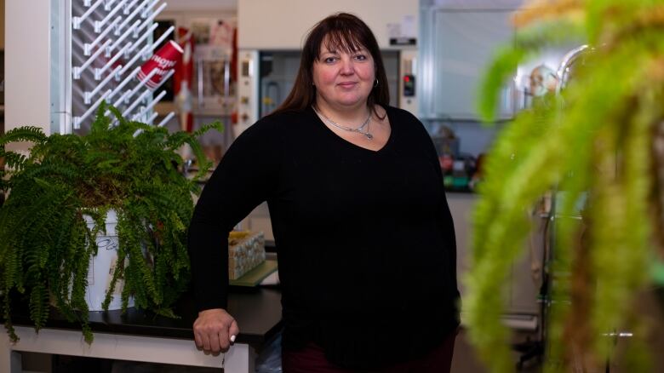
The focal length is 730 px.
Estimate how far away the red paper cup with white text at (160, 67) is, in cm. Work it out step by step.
Edges: (178, 44), (145, 84)
Real size ≈ 16.9 cm
Apparent size = √((178 - 145)² + (84 - 44)²) = 52 px
Depth = focal length · real size / apparent size = 730 · 16.9 / 52 = 237.2 cm
